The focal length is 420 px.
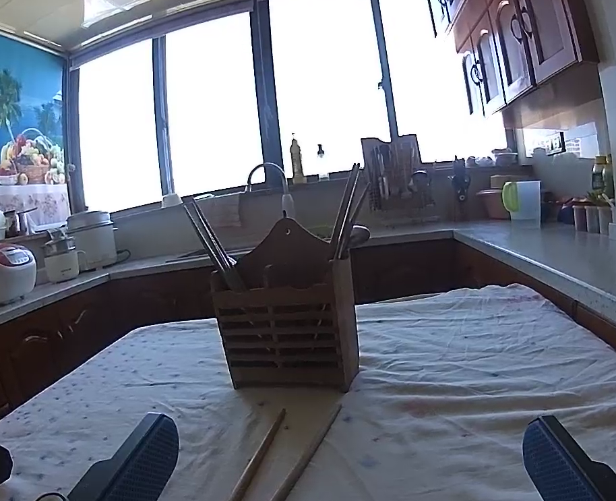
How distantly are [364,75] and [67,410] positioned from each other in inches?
84.95

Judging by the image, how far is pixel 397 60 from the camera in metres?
2.107

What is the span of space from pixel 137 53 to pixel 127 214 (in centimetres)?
104.8

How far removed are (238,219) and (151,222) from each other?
537mm

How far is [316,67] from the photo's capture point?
2178 mm

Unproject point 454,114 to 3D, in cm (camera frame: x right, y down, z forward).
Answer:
(77.4, -75.6, 207.5)

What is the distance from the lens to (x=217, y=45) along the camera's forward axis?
2.248 m

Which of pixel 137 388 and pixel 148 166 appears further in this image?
pixel 148 166

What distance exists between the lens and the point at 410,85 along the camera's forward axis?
2.113 meters

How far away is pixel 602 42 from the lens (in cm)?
73.2

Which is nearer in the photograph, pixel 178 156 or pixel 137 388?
pixel 137 388

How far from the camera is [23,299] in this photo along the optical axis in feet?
4.090

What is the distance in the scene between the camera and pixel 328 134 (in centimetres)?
219.8

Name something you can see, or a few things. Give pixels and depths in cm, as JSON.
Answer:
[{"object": "cloth-covered bench", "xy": [474, 407], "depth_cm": 33.3}, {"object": "slatted holder", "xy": [286, 330], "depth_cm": 43.3}]

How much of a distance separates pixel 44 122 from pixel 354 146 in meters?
1.900

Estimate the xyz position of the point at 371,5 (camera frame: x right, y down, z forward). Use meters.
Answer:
(0.327, -1.424, 2.081)

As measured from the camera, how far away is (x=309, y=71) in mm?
2187

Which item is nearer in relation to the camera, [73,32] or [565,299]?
[565,299]
